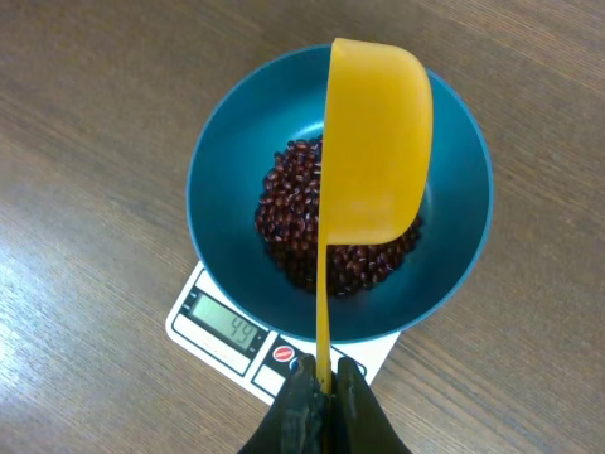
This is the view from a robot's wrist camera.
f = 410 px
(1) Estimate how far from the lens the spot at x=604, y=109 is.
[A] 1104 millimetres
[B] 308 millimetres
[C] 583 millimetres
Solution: B
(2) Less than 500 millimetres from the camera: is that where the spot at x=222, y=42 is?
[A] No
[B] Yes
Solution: B
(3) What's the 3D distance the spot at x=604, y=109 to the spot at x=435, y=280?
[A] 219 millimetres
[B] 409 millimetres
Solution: A
